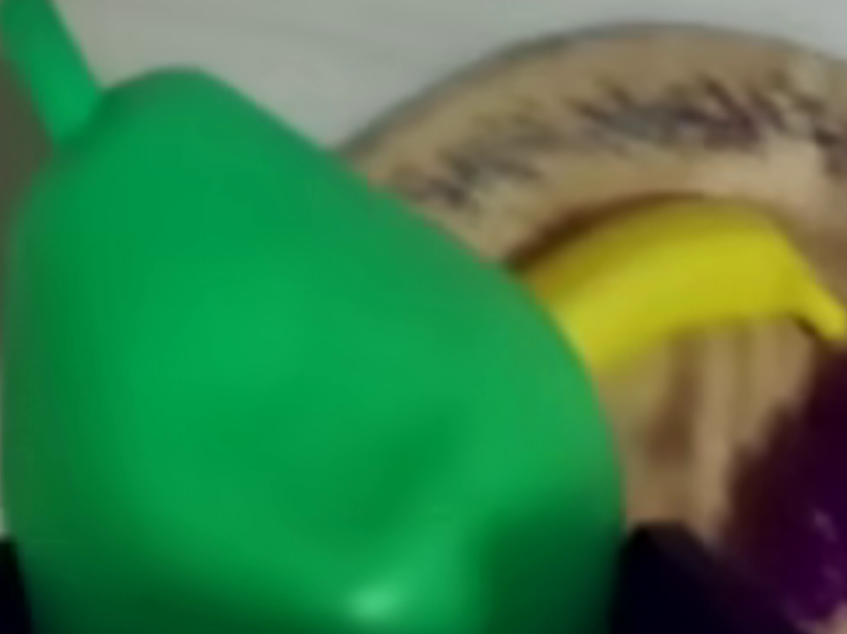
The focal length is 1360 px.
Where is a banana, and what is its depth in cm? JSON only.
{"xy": [684, 267], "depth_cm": 35.6}
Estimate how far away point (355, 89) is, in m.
0.381
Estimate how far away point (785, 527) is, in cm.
37.1
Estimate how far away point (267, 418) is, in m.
0.122
